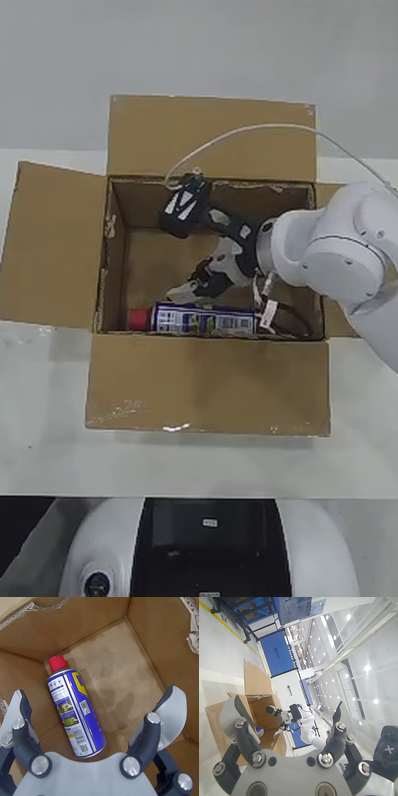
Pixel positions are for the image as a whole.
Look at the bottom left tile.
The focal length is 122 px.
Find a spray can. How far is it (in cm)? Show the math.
Location: (76, 710)
Endpoints: (54, 656), (93, 755)
Apparent size = sqrt((93 - 54)^2 + (755 - 656)^2) = 106 px
True size ≈ 19.5 cm
Depth = focal length * true size / apparent size = 122 * 19.5 / 106 = 22.4 cm
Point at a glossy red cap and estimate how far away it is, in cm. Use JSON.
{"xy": [57, 663], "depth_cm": 23.5}
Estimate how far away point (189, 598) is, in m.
0.103
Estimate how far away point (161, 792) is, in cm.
6.2
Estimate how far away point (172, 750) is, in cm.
22.7
